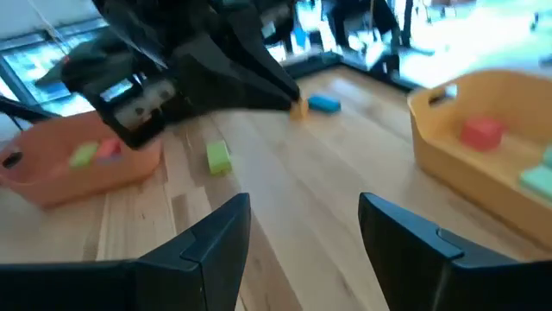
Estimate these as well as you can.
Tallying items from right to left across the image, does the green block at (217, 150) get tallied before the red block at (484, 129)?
no
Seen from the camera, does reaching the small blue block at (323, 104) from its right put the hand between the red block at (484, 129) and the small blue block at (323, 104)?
yes
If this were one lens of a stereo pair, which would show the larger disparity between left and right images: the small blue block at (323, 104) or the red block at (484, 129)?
the red block
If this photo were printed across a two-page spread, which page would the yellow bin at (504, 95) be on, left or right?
right
